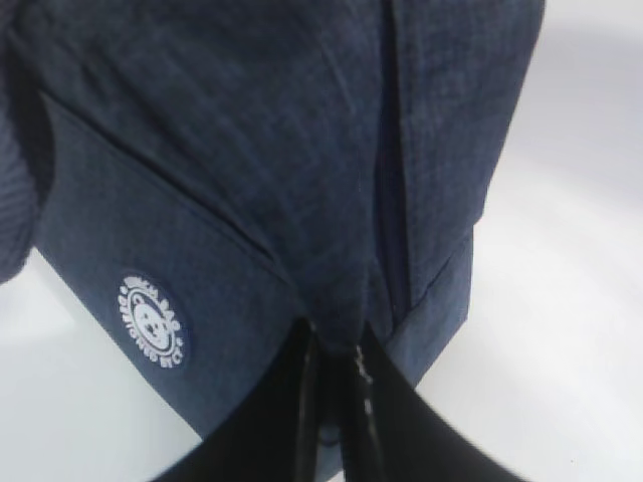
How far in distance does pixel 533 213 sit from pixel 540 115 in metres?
0.07

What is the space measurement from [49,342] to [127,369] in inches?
1.77

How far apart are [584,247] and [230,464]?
0.869 feet

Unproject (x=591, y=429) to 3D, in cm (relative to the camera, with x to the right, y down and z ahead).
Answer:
(12.6, 9.6, 23.3)

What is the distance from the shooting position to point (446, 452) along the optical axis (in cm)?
6.7

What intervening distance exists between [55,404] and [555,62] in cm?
36.5

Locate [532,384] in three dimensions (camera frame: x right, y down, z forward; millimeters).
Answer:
(103, 78, 242)

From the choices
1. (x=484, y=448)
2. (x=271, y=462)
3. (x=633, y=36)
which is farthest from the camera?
(x=633, y=36)

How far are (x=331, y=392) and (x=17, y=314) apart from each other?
230mm

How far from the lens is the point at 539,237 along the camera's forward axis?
0.28 m

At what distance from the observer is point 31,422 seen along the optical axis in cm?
23.9

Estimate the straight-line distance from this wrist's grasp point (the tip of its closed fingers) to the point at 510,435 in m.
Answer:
0.15

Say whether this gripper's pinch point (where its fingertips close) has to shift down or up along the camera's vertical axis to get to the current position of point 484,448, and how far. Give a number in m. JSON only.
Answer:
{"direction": "down", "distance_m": 0.071}

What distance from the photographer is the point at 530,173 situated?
0.30 meters

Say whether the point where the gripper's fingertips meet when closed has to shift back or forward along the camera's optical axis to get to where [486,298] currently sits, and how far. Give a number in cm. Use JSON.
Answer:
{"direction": "forward", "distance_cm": 14.2}

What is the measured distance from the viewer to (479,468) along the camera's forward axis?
0.207ft

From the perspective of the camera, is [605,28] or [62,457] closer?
[62,457]

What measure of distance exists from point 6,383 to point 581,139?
351mm

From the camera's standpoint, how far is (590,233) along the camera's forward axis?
28.1 cm

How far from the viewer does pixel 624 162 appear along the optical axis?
0.993ft

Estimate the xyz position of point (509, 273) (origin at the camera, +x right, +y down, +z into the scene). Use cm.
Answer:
(10.2, 2.7, 26.9)

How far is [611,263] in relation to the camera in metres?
0.27

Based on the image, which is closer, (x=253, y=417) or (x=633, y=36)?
(x=253, y=417)

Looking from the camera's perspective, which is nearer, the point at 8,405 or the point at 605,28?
the point at 8,405

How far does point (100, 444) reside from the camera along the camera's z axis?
23.4 cm

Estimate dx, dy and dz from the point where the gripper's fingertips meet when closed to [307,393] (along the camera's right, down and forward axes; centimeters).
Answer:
(-0.5, -0.3, -3.5)

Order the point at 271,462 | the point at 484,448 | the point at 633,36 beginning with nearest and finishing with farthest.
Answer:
the point at 271,462, the point at 484,448, the point at 633,36
